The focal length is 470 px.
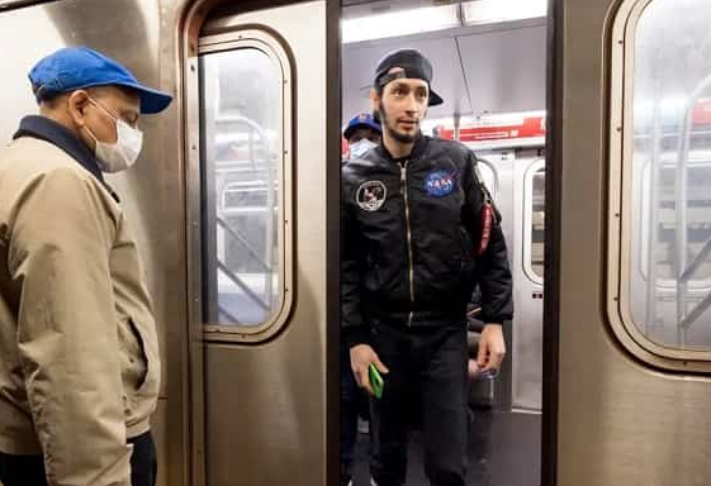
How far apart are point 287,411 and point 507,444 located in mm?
2285

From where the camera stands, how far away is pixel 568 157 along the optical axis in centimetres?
134

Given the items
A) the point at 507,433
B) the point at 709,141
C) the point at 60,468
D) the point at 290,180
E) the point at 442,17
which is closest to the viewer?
the point at 60,468

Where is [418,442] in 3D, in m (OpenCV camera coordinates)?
(0.47, 1.46, 3.50)

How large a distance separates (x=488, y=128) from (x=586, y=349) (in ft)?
10.6

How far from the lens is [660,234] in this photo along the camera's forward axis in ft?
4.24

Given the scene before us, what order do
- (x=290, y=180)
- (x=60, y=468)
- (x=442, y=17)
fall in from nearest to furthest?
(x=60, y=468)
(x=290, y=180)
(x=442, y=17)

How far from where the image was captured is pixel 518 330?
13.5ft

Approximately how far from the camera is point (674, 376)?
1272 millimetres

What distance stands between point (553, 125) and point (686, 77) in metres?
0.36

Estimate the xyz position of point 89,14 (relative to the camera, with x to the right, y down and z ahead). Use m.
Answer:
(-0.98, -0.85, 1.78)

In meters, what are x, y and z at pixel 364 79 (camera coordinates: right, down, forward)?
(0.08, -1.32, 3.78)

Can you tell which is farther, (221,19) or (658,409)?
(221,19)

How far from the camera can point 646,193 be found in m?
1.29

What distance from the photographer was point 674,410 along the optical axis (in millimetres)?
1275

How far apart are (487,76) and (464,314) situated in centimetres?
236

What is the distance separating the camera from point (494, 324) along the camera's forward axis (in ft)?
5.91

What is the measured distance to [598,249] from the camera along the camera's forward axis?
4.33 feet

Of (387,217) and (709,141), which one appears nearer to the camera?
(709,141)

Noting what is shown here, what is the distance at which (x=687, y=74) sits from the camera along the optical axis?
4.08ft

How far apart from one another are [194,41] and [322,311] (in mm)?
1079

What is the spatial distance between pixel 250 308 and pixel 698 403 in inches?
56.0

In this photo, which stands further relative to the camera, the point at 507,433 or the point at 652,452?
the point at 507,433
